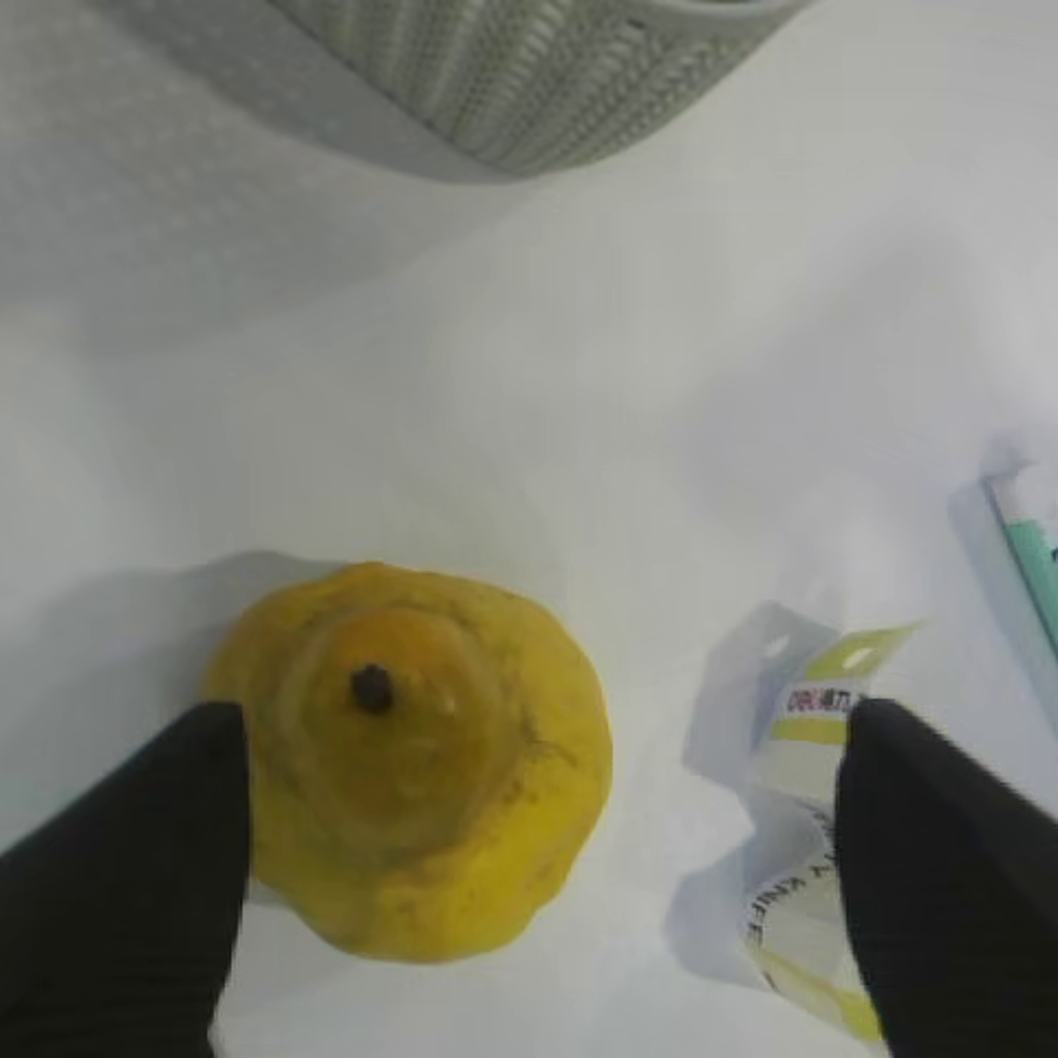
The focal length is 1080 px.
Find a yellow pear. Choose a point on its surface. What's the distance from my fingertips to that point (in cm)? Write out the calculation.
Where the fingertips would meet: pixel (546, 777), depth ≈ 12.0 cm
Yellow pear: pixel (428, 721), depth ≈ 14.8 cm
Ahead = object depth - fingertip depth = 14.8 - 12.0 = 2.8 cm
Right of the fingertips ≈ -1.5 cm
Down from the fingertips ≈ 0.0 cm
Straight-line distance = √(ahead² + right² + down²) = √(2.8² + (-1.5)² + 0.0²) = 3.2 cm
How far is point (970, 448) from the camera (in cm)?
28.1
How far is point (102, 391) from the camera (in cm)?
22.2
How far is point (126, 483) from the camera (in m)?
0.220
